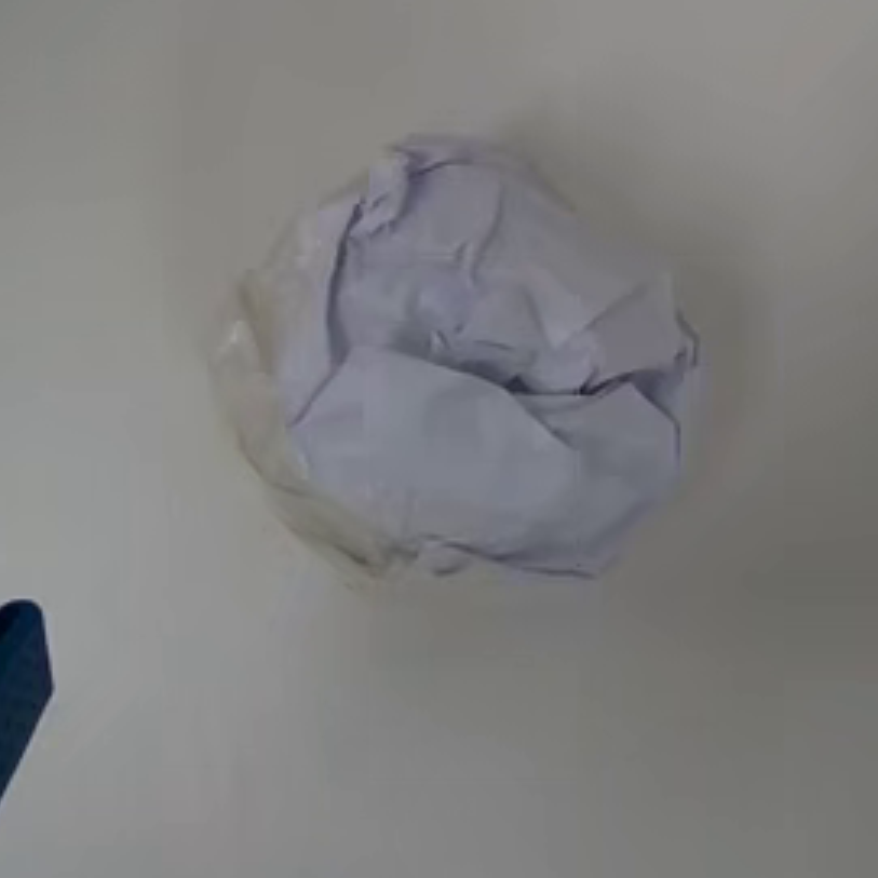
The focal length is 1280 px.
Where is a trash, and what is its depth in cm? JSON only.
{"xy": [471, 354], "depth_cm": 16.6}
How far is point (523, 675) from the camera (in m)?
0.232
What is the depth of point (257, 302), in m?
0.184
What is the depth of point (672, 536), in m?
0.236
